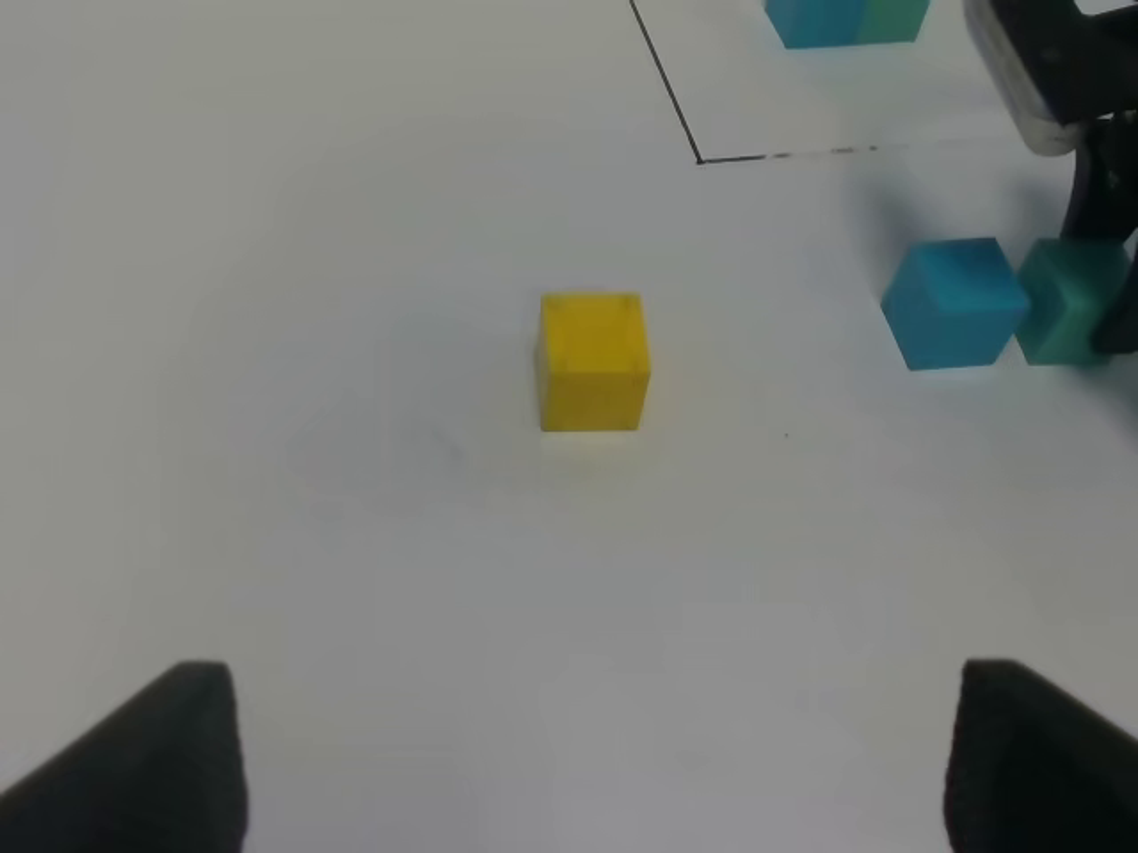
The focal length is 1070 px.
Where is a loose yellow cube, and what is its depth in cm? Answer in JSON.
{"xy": [594, 361], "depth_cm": 41.2}
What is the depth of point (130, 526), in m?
0.40
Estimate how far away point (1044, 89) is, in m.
0.39
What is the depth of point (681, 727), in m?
0.37
